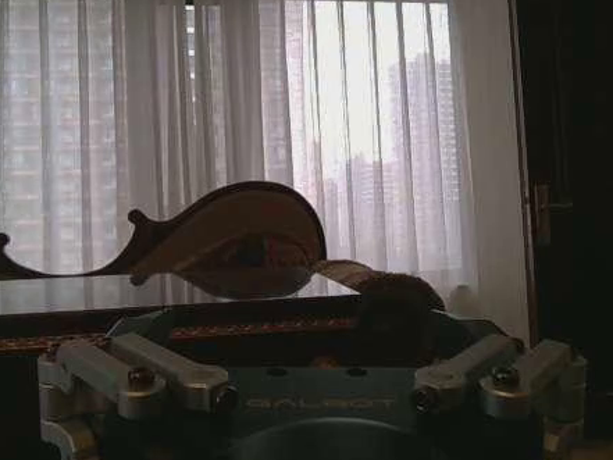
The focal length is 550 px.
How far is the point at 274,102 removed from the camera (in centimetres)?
301.6

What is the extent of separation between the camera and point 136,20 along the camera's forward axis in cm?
283.5

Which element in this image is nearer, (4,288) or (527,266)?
(4,288)

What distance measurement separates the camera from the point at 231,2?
296.2cm

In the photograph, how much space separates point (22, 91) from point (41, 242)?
0.800m

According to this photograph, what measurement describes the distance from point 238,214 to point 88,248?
991 millimetres

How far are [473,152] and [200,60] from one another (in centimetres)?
152.3

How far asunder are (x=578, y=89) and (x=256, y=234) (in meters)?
1.405

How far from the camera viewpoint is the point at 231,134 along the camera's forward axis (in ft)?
9.740

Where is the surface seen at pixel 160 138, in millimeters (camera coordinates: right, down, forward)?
(-788, -497, 2874)

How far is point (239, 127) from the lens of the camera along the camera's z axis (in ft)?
9.770

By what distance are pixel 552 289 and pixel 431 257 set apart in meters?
1.031

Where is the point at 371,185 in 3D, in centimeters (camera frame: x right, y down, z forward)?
(37.2, -25.8, 312.1)

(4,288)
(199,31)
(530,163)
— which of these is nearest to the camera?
(4,288)

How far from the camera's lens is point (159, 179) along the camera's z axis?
113.20 inches

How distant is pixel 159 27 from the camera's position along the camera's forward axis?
9.408 ft

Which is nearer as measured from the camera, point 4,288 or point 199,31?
point 4,288

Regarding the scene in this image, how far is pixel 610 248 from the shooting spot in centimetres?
218.2

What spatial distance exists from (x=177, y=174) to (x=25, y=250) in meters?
0.871

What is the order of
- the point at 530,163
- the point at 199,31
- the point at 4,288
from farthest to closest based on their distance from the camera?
1. the point at 199,31
2. the point at 530,163
3. the point at 4,288

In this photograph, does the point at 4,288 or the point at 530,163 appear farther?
the point at 530,163

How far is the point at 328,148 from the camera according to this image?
3073mm

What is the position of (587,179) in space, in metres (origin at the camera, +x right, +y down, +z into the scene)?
(1.106, -0.200, 2.179)
